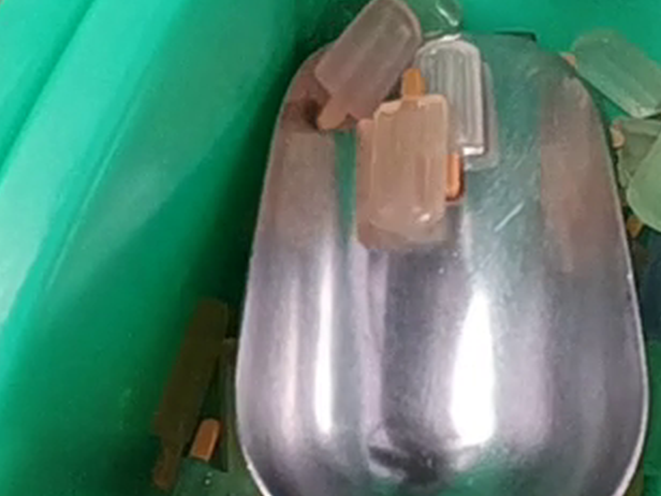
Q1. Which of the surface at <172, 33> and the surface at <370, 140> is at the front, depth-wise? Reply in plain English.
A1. I'd say the surface at <172, 33>.

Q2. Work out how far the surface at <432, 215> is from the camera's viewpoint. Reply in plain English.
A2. 105 millimeters, roughly.

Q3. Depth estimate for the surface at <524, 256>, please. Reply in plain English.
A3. Depth: 104 millimeters.

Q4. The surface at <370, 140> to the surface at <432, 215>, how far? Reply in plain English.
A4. I'd say 16 millimeters.

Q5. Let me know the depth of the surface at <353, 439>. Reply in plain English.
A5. Maybe 95 millimeters.

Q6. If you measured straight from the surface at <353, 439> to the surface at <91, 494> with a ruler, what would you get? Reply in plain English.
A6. I get 39 millimeters.

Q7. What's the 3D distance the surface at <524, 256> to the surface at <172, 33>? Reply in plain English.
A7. Best guess: 59 millimeters.

